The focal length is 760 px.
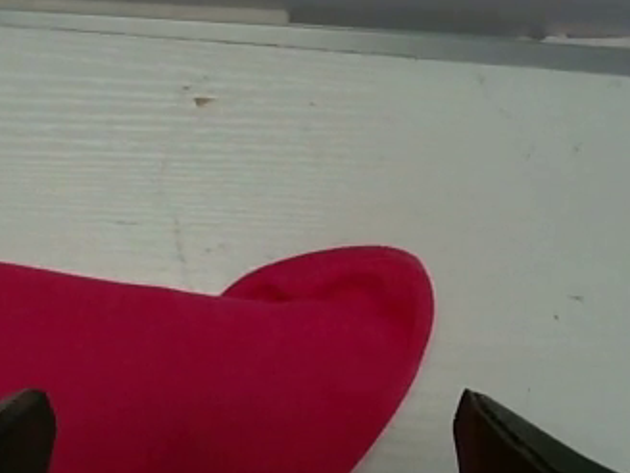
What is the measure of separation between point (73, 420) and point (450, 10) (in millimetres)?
185

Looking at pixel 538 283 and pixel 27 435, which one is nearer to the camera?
pixel 27 435

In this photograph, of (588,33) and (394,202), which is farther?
(588,33)

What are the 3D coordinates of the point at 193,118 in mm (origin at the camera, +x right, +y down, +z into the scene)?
(-41, -39, 255)

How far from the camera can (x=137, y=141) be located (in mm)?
251

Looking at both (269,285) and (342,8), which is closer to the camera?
(269,285)

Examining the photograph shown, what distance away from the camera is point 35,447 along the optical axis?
0.135 metres

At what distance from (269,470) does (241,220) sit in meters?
0.081

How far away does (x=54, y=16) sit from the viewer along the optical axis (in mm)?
259

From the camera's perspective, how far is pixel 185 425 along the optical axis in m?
0.225

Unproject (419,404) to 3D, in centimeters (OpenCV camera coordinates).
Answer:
(3.4, 5.4, 24.1)

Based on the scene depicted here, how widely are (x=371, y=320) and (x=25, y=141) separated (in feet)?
0.414

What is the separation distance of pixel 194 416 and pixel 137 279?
0.156 ft

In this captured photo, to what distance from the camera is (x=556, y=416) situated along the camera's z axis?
24.6cm

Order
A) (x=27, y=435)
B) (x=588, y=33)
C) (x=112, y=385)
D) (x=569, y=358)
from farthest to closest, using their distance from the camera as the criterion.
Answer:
(x=588, y=33)
(x=569, y=358)
(x=112, y=385)
(x=27, y=435)

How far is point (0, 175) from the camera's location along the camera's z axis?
242 millimetres

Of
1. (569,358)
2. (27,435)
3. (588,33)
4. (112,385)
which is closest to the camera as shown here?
(27,435)

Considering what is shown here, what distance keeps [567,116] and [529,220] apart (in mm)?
41

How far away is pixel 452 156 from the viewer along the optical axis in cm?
26.4

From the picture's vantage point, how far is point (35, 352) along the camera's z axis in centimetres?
22.6

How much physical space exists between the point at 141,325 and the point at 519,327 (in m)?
0.124

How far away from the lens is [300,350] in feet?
0.770

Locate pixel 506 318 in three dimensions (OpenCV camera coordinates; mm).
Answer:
(63, 27, 252)
